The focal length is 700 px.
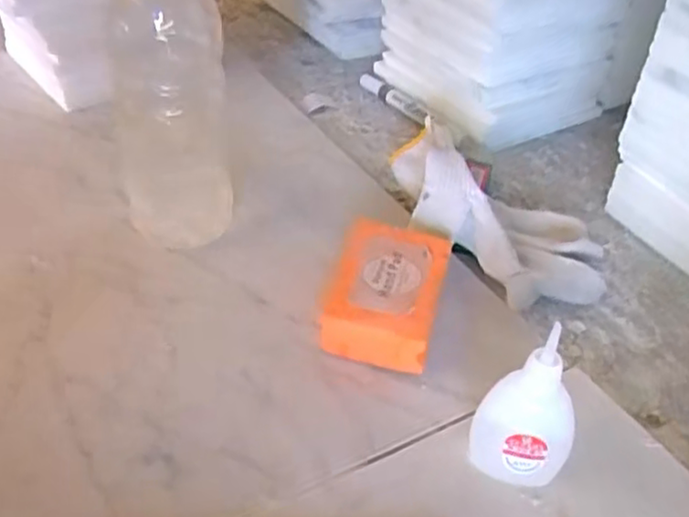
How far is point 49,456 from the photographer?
0.33 metres

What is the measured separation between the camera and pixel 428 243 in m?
0.42

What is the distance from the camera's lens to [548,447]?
0.32 metres

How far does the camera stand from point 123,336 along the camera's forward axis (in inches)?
15.60

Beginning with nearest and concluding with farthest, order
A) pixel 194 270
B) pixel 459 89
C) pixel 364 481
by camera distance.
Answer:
pixel 364 481, pixel 194 270, pixel 459 89

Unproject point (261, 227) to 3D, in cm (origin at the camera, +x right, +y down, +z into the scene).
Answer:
(-5.5, -2.0, 46.7)

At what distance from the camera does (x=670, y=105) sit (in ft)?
1.55

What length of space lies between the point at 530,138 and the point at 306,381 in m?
0.36

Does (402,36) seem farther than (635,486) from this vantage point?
Yes

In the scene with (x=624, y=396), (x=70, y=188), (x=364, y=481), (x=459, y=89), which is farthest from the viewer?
(x=459, y=89)

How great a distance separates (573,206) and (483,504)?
28.9 centimetres

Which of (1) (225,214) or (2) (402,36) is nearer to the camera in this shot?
(1) (225,214)

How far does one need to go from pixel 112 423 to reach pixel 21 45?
0.45 meters

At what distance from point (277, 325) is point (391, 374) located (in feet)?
0.25

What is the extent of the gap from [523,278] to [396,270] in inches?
3.10

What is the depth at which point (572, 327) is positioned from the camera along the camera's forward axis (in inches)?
16.99

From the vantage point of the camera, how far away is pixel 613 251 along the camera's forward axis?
49.7cm

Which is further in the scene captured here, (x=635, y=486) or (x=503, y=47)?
(x=503, y=47)

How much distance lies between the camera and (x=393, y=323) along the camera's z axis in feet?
1.23

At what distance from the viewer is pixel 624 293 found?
1.525ft

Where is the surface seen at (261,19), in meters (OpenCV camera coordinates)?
(-0.095, -0.275, 0.804)

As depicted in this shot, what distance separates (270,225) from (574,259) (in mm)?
202

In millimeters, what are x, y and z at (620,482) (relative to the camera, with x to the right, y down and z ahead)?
(134, 109, 340)
